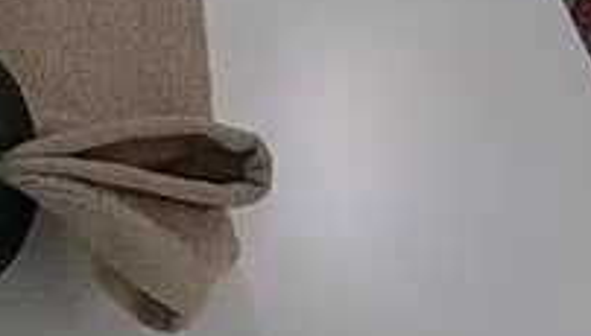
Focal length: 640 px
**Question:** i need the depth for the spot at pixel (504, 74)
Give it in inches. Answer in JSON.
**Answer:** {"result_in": 17.8}

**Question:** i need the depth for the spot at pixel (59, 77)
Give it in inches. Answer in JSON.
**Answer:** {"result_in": 9.9}

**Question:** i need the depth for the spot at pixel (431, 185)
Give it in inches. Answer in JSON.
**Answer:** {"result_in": 13.9}

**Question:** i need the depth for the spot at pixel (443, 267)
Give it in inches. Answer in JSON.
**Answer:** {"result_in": 12.8}

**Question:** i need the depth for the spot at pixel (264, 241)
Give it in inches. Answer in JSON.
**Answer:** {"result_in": 10.9}

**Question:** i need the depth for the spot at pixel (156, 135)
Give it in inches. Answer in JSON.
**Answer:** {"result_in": 7.8}

